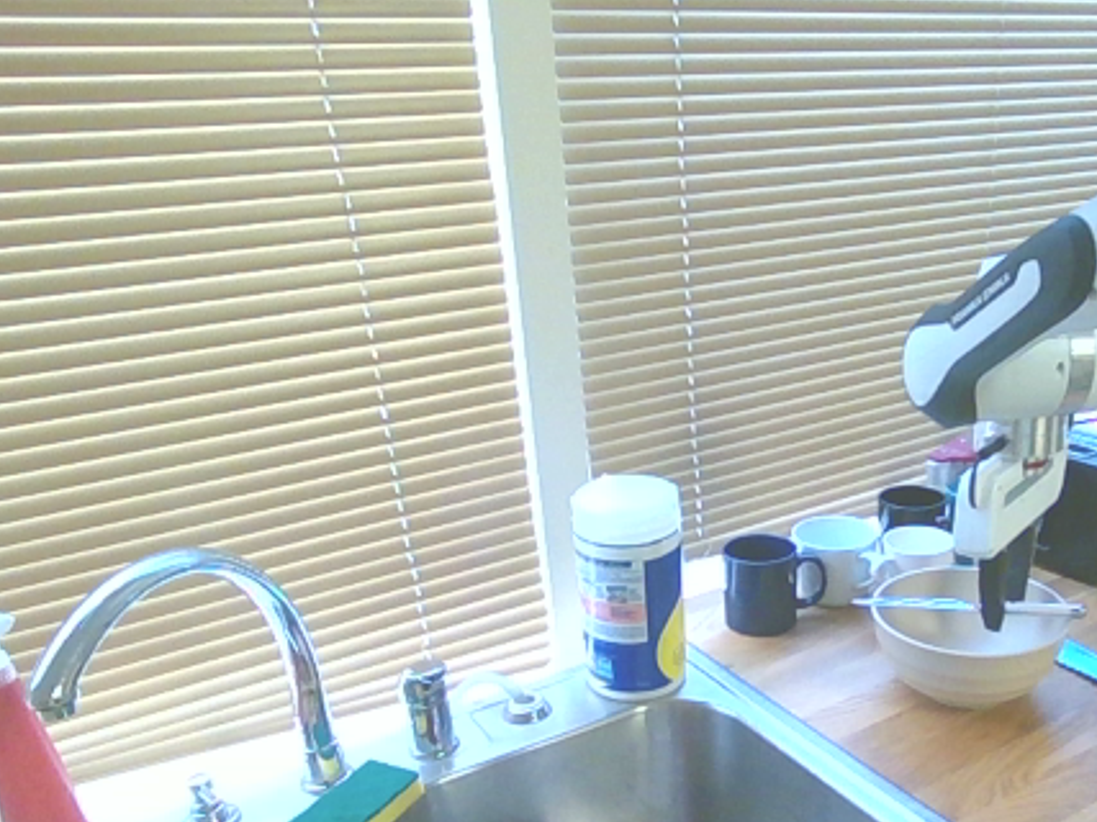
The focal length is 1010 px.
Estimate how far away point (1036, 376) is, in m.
0.78
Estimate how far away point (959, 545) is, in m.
0.89
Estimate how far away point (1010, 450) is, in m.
0.90
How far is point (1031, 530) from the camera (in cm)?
98.4
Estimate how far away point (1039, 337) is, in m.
0.67
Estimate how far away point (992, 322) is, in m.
0.70
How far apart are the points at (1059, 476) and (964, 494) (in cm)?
18.2
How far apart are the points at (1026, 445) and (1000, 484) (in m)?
0.05
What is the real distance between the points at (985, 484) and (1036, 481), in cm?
11.1
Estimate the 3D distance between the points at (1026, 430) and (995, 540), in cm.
10.0
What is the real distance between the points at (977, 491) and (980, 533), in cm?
3.6
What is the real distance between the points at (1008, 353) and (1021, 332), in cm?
3.1
